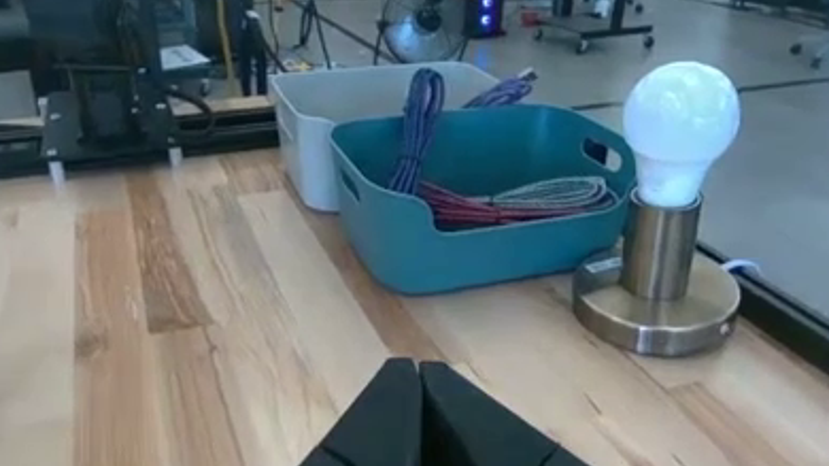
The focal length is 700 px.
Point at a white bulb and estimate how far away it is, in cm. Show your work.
Location: (683, 115)
Opposite edges: (681, 62), (681, 207)
Size in pixels = 207 - 62 = 145 px
Physical size ≈ 7.7 cm
Distance from the camera = focal length * physical size / size in pixels = 700 * 7.7 / 145 = 37.2 cm
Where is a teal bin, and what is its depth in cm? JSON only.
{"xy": [504, 147], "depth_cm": 55.7}
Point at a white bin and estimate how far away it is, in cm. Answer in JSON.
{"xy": [330, 96], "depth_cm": 64.2}
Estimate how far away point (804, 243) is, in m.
2.386
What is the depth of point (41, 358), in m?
0.396
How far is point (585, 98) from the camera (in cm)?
351.1
